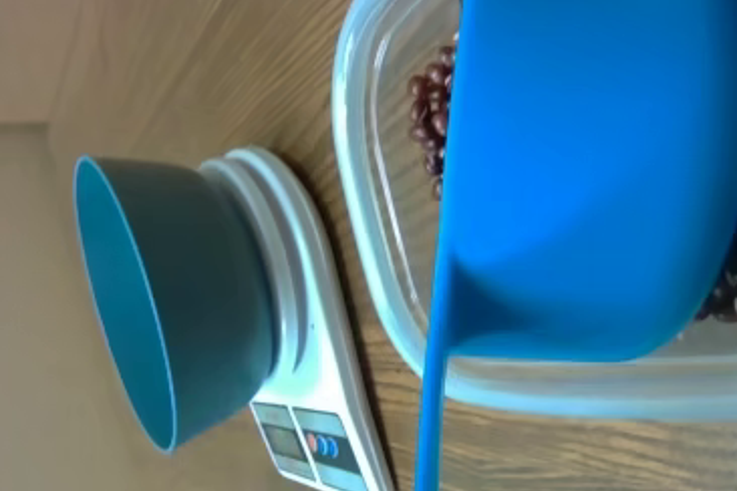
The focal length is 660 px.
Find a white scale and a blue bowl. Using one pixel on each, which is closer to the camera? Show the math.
White scale: at (311, 409), depth ≈ 39.1 cm
Blue bowl: at (168, 238), depth ≈ 30.2 cm
Comparison: 30.2 < 39.1
Answer: blue bowl
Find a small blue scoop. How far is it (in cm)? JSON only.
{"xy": [607, 119], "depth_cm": 10.8}
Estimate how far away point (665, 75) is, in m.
0.11
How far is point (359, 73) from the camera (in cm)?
18.2
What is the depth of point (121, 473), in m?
1.10
